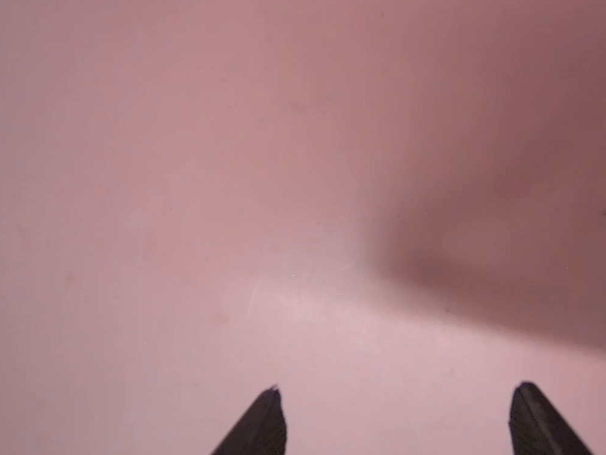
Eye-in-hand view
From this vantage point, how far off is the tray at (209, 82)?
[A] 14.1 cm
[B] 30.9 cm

A

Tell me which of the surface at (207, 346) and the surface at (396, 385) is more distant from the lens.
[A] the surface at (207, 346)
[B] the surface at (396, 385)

A

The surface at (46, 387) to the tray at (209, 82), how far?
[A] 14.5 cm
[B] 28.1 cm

A

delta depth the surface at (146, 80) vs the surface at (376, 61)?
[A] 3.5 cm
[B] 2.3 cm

A

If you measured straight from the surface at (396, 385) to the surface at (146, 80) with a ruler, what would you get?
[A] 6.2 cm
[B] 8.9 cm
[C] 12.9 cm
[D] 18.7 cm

C

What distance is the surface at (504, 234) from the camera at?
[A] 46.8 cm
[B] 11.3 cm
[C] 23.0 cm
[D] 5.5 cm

B

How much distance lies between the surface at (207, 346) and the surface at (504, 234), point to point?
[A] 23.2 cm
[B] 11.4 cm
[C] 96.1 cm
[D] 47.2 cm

B

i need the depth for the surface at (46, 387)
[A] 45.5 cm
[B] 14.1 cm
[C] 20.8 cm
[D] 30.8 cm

C

